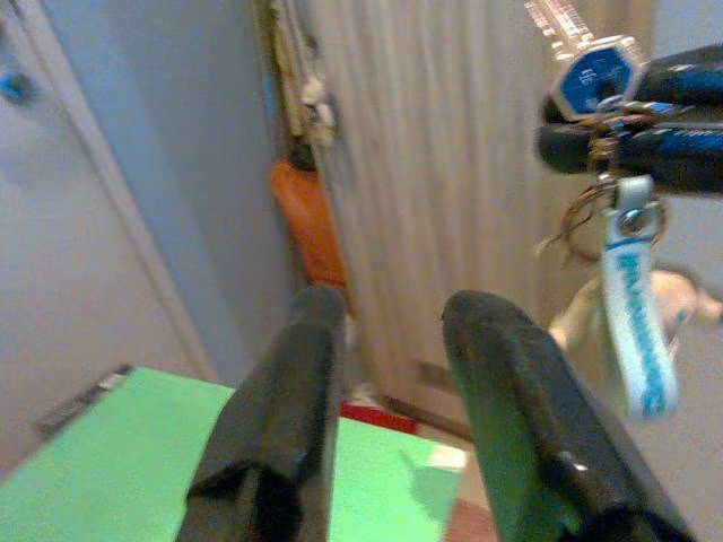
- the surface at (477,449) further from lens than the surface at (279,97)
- no
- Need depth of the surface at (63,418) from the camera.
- 23.8in
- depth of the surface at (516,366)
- 2.7in
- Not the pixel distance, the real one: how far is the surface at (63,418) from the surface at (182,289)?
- 17.7in
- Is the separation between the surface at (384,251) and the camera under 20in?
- no
